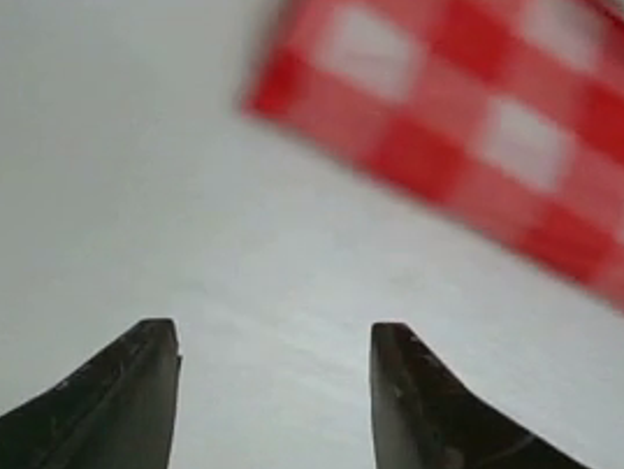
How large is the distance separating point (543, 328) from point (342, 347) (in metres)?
0.08

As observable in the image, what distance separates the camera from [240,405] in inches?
11.59

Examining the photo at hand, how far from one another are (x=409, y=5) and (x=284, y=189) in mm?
78

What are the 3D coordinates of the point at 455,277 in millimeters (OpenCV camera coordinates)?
(52, 15, 325)

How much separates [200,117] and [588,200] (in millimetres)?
140

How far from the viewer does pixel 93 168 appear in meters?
0.29

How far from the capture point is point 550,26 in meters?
0.34

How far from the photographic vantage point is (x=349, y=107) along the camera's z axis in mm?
304

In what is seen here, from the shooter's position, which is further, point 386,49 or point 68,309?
point 386,49

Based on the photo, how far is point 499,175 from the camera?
31.6cm

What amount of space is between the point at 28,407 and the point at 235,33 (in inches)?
9.01

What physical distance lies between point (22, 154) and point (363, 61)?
115 millimetres

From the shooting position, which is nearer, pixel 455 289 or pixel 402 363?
pixel 402 363

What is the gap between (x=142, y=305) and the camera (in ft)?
0.95

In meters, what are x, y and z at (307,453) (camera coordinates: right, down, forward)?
(-0.001, 0.072, 0.298)

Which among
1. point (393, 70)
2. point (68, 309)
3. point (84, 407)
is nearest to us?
point (84, 407)

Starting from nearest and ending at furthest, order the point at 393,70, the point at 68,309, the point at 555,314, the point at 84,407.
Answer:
the point at 84,407 < the point at 68,309 < the point at 393,70 < the point at 555,314

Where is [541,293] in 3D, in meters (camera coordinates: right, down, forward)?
(0.085, 0.022, 0.335)

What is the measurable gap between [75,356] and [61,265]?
2.9 centimetres

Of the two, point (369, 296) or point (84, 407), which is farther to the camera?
point (369, 296)

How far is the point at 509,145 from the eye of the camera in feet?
1.05

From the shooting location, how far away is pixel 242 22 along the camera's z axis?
316 millimetres

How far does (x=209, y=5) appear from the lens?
0.31 metres
